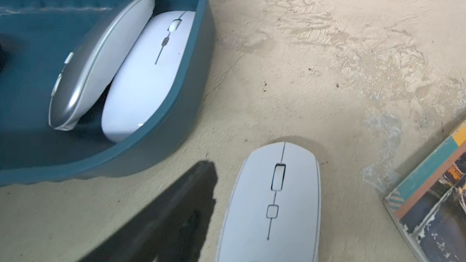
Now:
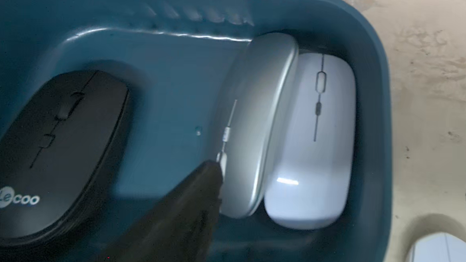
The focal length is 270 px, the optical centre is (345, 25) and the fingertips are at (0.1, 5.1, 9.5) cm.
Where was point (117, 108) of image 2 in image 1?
out of view
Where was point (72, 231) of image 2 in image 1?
out of view
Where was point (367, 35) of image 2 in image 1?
out of view
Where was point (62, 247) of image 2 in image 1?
out of view
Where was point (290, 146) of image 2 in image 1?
[130, 69]
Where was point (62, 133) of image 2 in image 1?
out of view
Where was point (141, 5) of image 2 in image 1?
out of view
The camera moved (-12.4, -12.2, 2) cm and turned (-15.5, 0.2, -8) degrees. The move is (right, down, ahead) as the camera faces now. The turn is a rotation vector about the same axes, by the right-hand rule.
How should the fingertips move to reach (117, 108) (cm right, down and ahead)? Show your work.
In image 1: out of view, so can't triangulate
Depth by eye ≈ 17.4 cm
Right of the camera ≈ -14.8 cm
Down from the camera ≈ 5.0 cm
From the fingertips = (right, down, depth) - fingertips = (-14.8, 5.0, 17.4) - (0.1, 5.1, 9.5) = (-14.9, -0.1, 7.9) cm
Is that point where the fingertips would close? no
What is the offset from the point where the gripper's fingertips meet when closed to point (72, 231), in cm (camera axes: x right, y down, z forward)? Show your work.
In image 1: out of view, so can't triangulate
Depth by eye ≈ 15.9 cm
Right of the camera ≈ -16.1 cm
Down from the camera ≈ 11.3 cm
From the fingertips = (right, down, depth) - fingertips = (-16.1, 11.3, 15.9) - (0.1, 5.1, 9.5) = (-16.2, 6.2, 6.4) cm
Is that point where the fingertips would close? no
